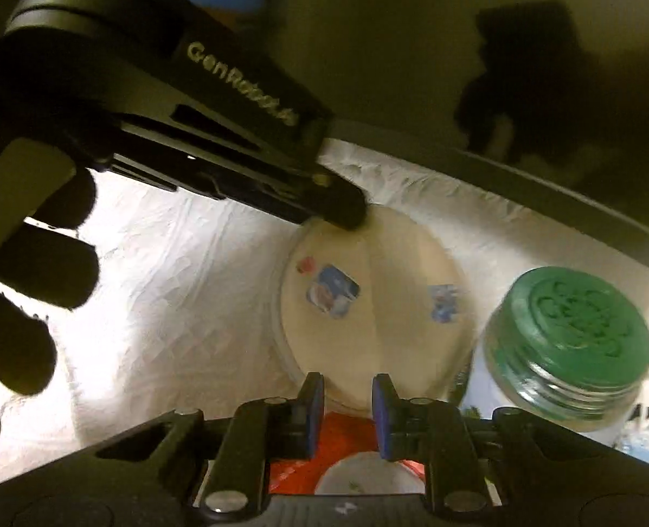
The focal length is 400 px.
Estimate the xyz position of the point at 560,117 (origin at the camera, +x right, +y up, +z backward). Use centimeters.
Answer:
(11.2, 7.2, -16.2)

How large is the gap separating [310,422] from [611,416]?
0.110m

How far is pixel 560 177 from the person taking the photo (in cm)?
17.4

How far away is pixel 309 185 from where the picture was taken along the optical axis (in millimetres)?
135

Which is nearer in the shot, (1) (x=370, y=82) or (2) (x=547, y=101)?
(2) (x=547, y=101)

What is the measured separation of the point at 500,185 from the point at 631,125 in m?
0.083

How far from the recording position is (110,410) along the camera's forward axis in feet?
0.576

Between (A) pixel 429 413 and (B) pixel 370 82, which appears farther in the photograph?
(B) pixel 370 82

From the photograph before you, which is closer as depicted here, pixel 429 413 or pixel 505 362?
pixel 429 413

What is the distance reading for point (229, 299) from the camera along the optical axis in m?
0.223

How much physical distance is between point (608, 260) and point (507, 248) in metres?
0.066

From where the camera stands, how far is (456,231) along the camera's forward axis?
0.834 ft

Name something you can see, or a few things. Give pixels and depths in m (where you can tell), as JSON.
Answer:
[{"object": "large black screen", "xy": [503, 84], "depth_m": 0.176}, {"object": "red packet", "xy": [297, 469]}, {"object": "green lid", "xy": [569, 339], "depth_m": 0.117}, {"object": "white cloth", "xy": [167, 301], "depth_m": 0.224}]

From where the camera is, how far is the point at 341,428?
0.167 meters

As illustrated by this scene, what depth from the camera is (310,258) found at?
0.164 m

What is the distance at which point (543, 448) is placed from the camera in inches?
2.71

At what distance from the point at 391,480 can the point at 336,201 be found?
113 mm

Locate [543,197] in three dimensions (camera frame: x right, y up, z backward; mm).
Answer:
(113, 36, -188)
